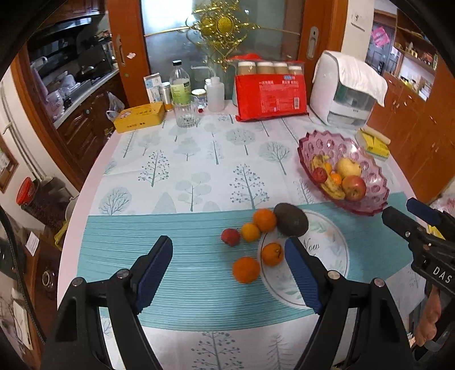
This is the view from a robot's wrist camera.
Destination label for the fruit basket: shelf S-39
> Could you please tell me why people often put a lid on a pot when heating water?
A lid keeps the heat in, so the water boils sooner.
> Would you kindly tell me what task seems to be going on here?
It looks as though fruit is being picked up or sorted on the table.
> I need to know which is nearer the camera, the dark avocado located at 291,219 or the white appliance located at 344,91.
The dark avocado
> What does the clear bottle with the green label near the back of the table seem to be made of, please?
It seems to be made of clear glass or plastic.
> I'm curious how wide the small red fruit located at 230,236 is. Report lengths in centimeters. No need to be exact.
3 centimeters
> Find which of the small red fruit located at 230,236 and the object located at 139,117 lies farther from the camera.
The object located at 139,117
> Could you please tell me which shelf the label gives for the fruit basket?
The label gives shelf S-39 for the fruit basket.
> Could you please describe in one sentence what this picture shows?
A gripper with dark fingers is held over a table with a pale patterned cover, where several small round fruits and a dark oval one lie near a round basket, with bottles and packages along the far edge.
